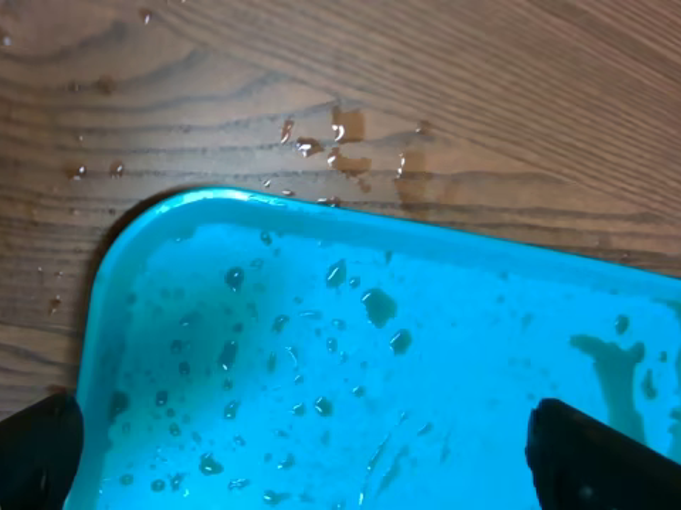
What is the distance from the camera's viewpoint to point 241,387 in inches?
7.93

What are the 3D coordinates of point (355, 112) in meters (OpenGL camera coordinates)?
(0.006, 0.065, -0.213)

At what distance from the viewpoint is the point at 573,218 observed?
28.3 centimetres

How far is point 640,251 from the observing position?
1.032ft

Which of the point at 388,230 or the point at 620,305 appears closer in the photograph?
the point at 388,230

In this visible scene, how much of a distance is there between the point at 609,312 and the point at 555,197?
8.8 centimetres

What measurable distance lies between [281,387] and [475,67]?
0.608ft

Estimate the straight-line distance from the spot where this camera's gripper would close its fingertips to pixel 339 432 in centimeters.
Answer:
14.3

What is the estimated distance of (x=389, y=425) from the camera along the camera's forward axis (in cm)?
23.9

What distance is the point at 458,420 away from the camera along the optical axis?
259 millimetres

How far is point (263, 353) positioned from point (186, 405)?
3.9 cm

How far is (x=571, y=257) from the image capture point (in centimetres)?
26.6

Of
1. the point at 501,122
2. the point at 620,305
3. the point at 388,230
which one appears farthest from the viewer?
the point at 620,305

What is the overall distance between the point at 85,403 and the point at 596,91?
30.9 cm

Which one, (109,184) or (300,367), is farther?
(300,367)

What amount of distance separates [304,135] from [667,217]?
0.263 metres

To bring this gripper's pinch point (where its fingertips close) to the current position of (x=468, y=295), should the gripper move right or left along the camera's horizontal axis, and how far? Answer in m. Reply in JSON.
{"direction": "right", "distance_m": 0.076}

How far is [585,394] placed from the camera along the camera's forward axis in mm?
303

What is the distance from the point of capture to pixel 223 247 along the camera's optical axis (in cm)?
19.0

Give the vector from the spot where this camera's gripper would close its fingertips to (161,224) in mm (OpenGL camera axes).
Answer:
(-59, 46, -74)

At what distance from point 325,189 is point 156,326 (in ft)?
0.310

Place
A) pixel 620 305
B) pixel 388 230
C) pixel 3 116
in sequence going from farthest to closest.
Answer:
pixel 620 305 > pixel 388 230 > pixel 3 116

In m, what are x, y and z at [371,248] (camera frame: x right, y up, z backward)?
(0.014, 0.003, -0.221)

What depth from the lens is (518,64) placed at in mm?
251

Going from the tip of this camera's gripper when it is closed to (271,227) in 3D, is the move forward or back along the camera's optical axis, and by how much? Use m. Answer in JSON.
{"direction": "forward", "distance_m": 0.100}

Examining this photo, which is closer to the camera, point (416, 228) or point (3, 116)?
point (3, 116)

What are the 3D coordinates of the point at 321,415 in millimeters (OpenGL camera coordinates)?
(-10, -77, -221)
